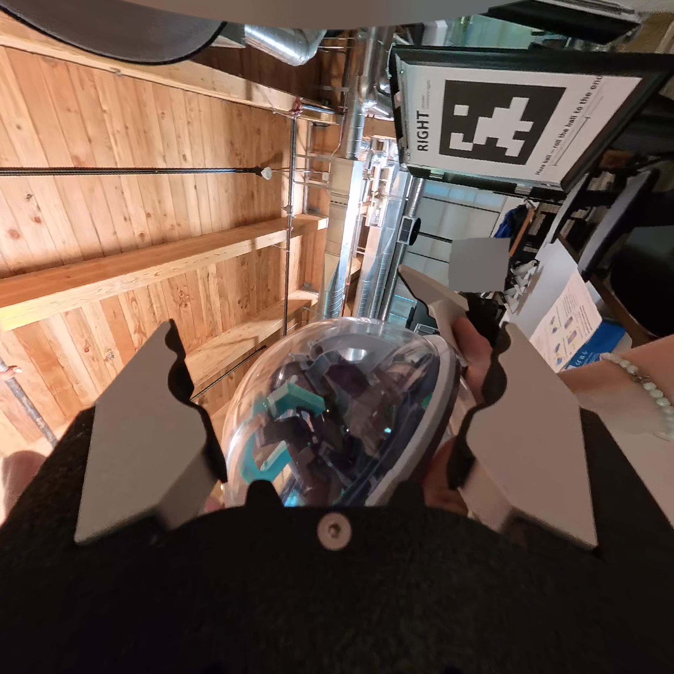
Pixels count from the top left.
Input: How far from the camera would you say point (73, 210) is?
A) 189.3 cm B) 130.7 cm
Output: A)
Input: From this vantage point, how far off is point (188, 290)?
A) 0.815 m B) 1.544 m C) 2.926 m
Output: C)
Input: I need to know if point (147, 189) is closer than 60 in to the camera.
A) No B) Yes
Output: A)
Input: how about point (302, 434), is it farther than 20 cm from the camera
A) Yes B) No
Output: B)
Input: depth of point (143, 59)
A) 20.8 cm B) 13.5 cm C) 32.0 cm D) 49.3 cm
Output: A)
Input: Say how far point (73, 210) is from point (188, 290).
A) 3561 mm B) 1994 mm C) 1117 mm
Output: C)
